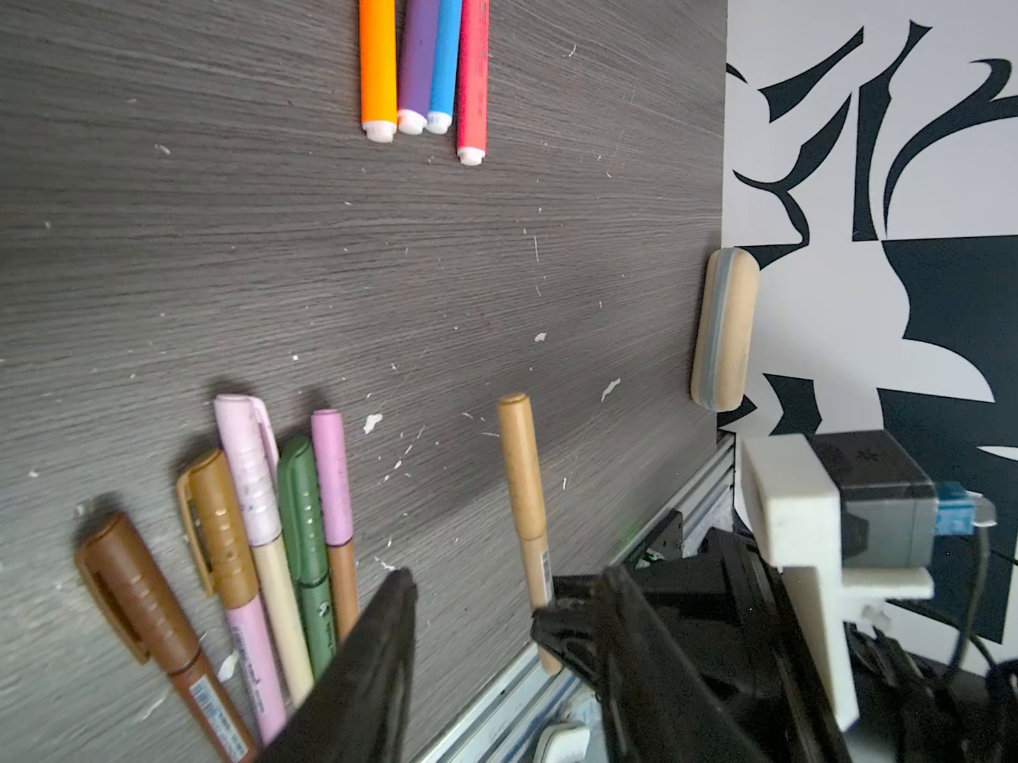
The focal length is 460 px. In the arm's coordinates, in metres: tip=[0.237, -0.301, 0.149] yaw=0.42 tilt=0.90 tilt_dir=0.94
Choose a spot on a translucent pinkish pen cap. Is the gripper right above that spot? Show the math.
Translucent pinkish pen cap: pixel (328, 424)
Going straight down, the gripper lands at: (257, 461)
Gap right in the image ≈ 0.027 m
Gap up in the image ≈ 0.010 m
Image right, in the arm's axes = (cos(yaw), sin(yaw)) = (cos(0.42), sin(0.42)) = (0.913, 0.408)
Image up, in the arm's axes = (-sin(yaw), cos(yaw)) = (-0.408, 0.913)
Move = gap right × image right + gap up × image up = 0.027 × (0.913, 0.408) + 0.010 × (-0.408, 0.913) = (0.021, 0.020) m
Target = tip + move = (0.237, -0.301) + (0.021, 0.020) = (0.258, -0.281) m
Length of the move = √(0.021² + 0.020²) = 0.029 m
Lined up (within 0.02 m)? 0.029 ≥ 0.02, so no
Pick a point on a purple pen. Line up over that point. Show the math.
Purple pen: pixel (414, 69)
Going straight down, the gripper lands at: (257, 461)
Gap right in the image ≈ 0.072 m
Gap up in the image ≈ 0.161 m
Image right, in the arm's axes = (cos(yaw), sin(yaw)) = (cos(0.42), sin(0.42)) = (0.913, 0.408)
Image up, in the arm's axes = (-sin(yaw), cos(yaw)) = (-0.408, 0.913)
Move = gap right × image right + gap up × image up = 0.072 × (0.913, 0.408) + 0.161 × (-0.408, 0.913) = (0.000, 0.176) m
Target = tip + move = (0.237, -0.301) + (0.000, 0.176) = (0.237, -0.125) m
Length of the move = √(0.000² + 0.176²) = 0.176 m
Lined up already (within 0.02 m)? 0.176 ≥ 0.02, so no
